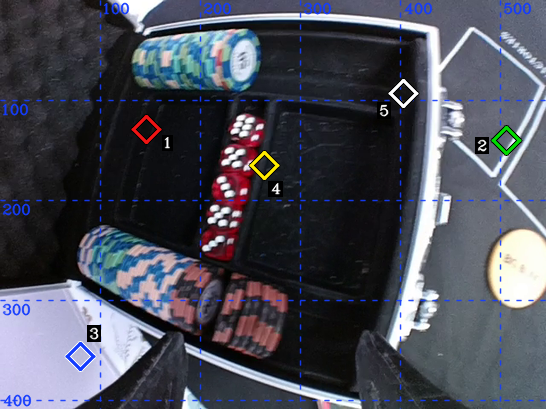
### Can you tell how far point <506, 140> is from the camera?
14.4 cm.

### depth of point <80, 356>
20.6 cm.

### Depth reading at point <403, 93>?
15.0 cm.

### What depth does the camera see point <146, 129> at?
19.6 cm.

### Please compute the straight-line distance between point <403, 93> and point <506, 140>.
8.0 cm.

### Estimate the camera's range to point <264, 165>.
16.6 cm.

